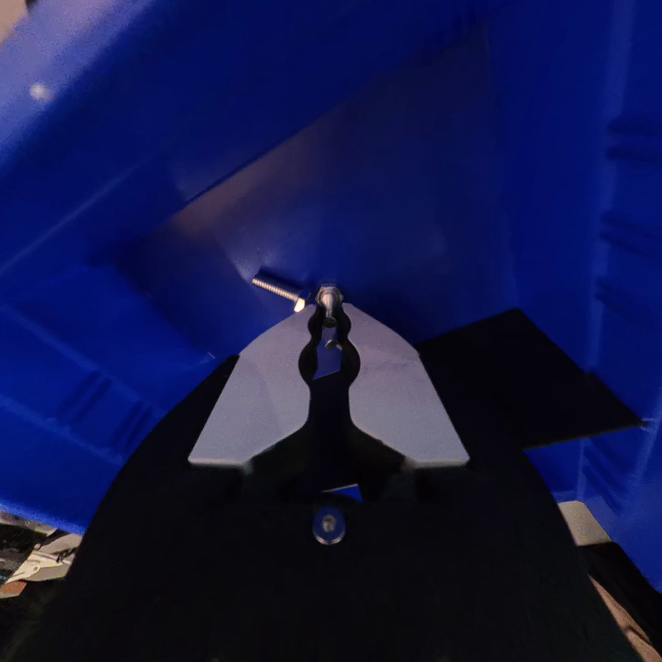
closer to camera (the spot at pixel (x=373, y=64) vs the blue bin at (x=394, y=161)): spot at pixel (x=373, y=64)
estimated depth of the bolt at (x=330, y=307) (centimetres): 14
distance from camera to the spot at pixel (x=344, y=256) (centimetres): 14
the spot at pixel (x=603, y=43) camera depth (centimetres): 6
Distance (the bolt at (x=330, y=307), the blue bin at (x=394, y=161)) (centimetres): 7
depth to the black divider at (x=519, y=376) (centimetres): 13
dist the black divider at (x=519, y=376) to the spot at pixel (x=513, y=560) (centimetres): 11
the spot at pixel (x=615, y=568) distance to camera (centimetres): 45
